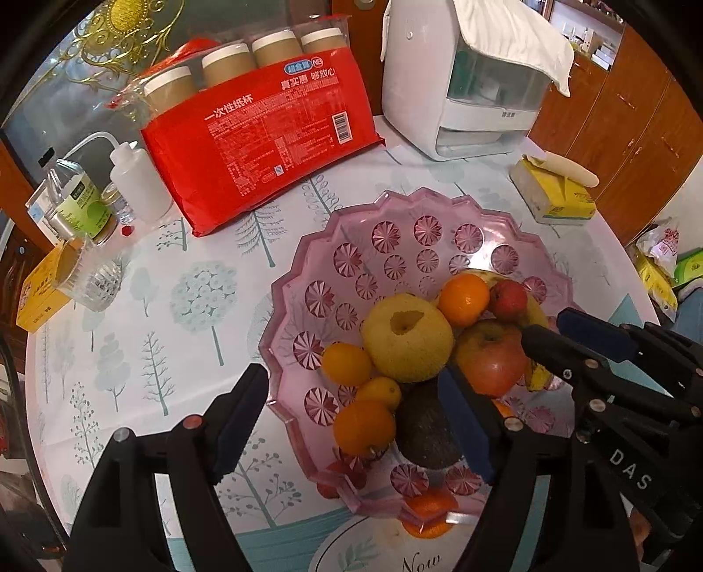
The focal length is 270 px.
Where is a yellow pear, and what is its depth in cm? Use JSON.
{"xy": [406, 337], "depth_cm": 18.3}
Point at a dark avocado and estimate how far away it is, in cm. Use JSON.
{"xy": [424, 434], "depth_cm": 14.9}
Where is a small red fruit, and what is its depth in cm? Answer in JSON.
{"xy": [507, 299], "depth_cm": 18.5}
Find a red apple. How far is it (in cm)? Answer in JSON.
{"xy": [492, 359], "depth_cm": 18.0}
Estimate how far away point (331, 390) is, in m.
0.194
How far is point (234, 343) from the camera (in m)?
0.242
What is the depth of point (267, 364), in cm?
16.8
